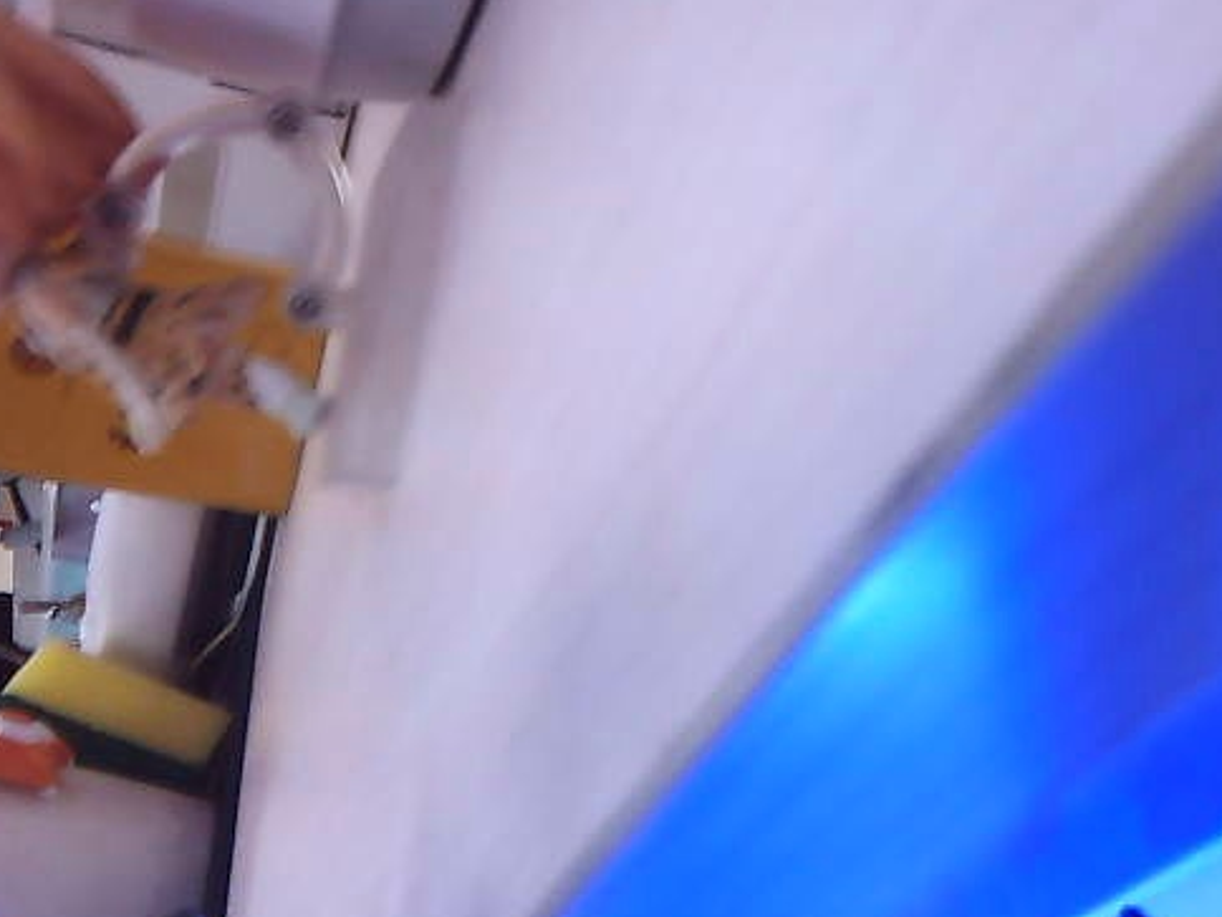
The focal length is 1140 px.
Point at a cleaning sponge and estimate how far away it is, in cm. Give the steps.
Location: (132, 723)
Edges: (90, 764), (130, 672)
Size in pixels = sqrt((130 - 90)^2 + (764 - 672)^2) = 100 px
Real size: about 3.6 cm
Distance from the camera = focal length * real size / size in pixels = 1140 * 3.6 / 100 = 41.0 cm
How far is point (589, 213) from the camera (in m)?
0.098
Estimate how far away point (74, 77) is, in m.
0.170
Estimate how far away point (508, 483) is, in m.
0.107
